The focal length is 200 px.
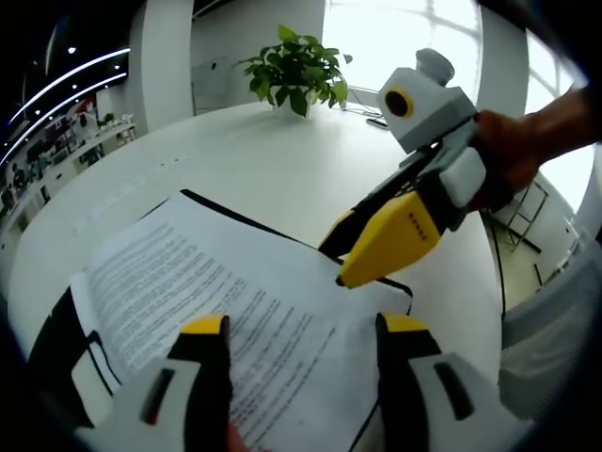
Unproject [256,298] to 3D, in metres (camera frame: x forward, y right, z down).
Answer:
(0.134, -0.034, 0.053)

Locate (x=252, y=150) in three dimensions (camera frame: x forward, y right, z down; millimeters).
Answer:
(378, -104, -156)

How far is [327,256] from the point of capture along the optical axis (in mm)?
172

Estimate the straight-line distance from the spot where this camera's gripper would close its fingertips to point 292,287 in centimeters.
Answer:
3.2

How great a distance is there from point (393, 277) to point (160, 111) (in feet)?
9.290

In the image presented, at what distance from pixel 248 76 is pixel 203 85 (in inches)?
36.20

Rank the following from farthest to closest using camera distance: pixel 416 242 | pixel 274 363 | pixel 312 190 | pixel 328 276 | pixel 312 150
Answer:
pixel 312 150 > pixel 312 190 > pixel 328 276 > pixel 274 363 > pixel 416 242

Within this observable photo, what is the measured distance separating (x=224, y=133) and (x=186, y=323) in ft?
1.732

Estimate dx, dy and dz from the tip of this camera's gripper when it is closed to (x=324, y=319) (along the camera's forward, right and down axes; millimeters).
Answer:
(7, 11, 5)

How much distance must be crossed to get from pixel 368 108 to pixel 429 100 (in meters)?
1.391

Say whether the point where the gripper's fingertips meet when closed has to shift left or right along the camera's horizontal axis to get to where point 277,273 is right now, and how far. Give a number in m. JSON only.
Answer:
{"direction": "left", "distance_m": 0.023}

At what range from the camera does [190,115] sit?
2.139 meters

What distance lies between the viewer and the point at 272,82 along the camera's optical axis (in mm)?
516

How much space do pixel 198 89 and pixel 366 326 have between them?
3635 millimetres

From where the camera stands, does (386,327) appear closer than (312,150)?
Yes

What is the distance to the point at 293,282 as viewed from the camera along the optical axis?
147 mm

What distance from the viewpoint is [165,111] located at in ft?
5.737

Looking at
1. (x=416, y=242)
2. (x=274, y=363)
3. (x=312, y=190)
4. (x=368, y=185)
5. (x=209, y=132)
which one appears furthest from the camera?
(x=209, y=132)

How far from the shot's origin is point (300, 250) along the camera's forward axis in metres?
0.171

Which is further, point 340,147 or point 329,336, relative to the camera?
point 340,147

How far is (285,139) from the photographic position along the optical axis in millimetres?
434

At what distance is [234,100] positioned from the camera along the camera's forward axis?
7.632 ft

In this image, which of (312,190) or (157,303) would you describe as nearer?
(157,303)

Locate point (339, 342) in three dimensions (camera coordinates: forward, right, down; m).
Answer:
(0.110, 0.023, 0.074)

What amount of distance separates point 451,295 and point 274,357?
17.1 cm

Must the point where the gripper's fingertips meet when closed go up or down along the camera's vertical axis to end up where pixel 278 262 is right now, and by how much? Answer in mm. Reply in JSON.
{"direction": "up", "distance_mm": 29}

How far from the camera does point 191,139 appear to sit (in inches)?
18.19
